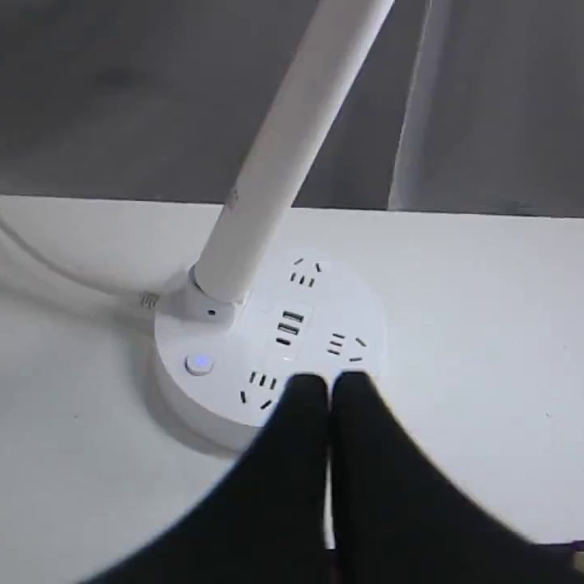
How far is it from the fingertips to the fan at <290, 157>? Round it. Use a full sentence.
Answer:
The distance from the fingertips to the fan at <290, 157> is 20 cm.
